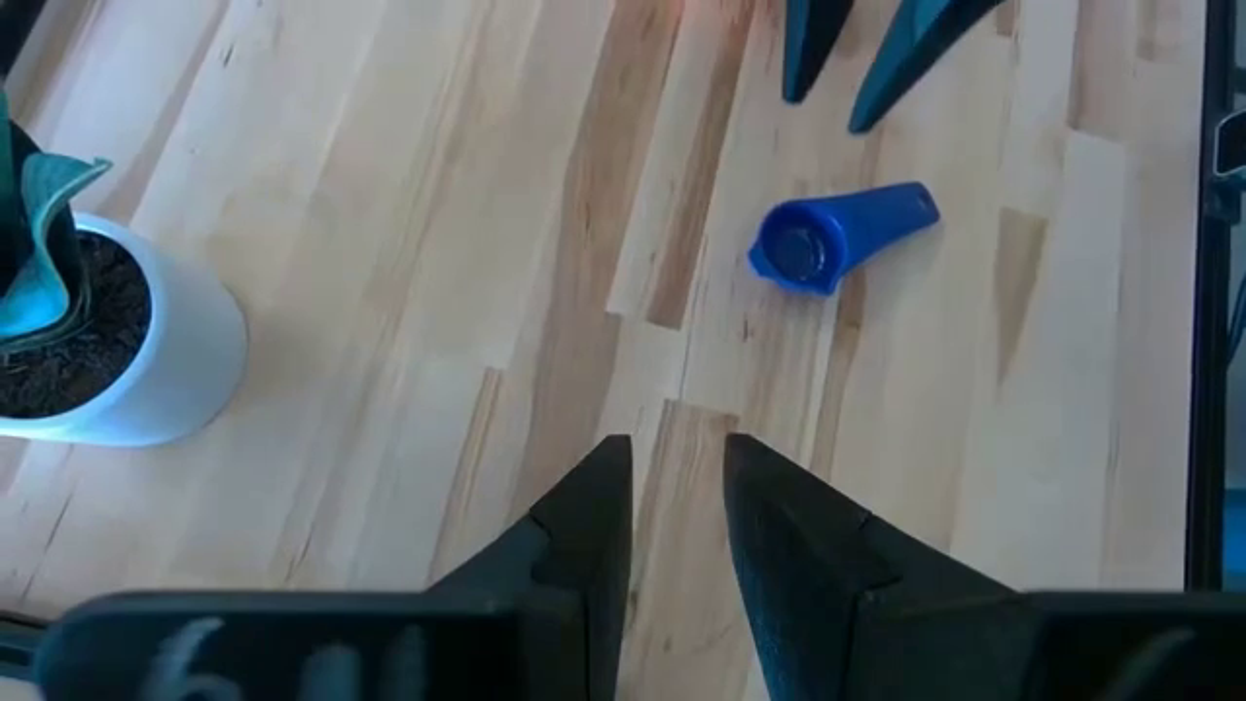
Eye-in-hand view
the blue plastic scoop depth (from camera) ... 0.372 meters
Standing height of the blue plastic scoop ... 0.027 meters
